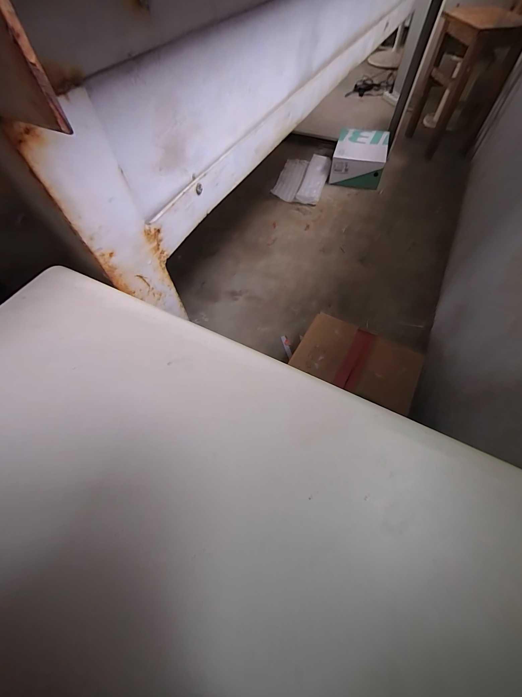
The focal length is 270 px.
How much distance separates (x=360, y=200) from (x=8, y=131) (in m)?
1.441

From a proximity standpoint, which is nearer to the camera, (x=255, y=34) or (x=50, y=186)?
(x=50, y=186)

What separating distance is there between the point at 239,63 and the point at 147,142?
0.124 metres

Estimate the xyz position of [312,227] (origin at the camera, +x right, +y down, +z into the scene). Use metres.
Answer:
(0.227, -0.527, 1.168)

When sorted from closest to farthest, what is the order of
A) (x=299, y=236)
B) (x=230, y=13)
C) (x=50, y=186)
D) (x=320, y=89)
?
(x=50, y=186) → (x=230, y=13) → (x=320, y=89) → (x=299, y=236)

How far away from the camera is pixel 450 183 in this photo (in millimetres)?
1244

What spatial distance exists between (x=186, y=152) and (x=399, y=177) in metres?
1.573

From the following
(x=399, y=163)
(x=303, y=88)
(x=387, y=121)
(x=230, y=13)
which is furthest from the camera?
(x=387, y=121)

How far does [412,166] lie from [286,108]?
4.950 ft

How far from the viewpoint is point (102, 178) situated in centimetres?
16.3

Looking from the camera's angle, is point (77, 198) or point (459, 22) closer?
point (77, 198)

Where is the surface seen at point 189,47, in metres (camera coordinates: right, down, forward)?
(-0.049, -0.206, 0.183)

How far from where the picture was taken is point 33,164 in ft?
0.429

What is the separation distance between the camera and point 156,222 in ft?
0.694

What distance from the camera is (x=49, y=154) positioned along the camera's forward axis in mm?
135

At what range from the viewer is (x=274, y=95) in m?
0.290

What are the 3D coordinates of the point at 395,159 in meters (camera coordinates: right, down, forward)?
(0.744, -1.044, 1.475)

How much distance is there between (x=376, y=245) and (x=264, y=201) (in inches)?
21.83

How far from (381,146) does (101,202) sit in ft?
5.276

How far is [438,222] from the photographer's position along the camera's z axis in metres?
1.131

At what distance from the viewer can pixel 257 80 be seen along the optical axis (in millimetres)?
257

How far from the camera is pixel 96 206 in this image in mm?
166

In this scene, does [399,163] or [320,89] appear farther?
[399,163]
